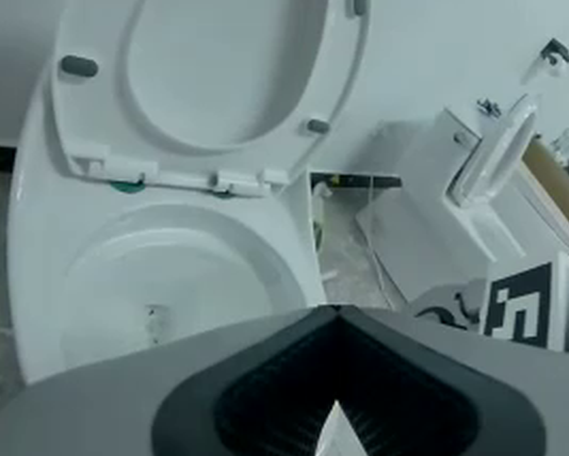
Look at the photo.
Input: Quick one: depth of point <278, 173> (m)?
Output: Somewhere near 0.503 meters.
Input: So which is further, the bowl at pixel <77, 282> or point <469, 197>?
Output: The farther one is point <469, 197>.
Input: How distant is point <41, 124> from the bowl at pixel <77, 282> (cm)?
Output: That's roughly 19.8 centimeters.
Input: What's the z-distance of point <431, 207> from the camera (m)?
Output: It's roughly 1.045 meters from the lens.
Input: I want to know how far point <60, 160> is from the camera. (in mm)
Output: It's 355 millimeters away.
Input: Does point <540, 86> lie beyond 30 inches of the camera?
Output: Yes
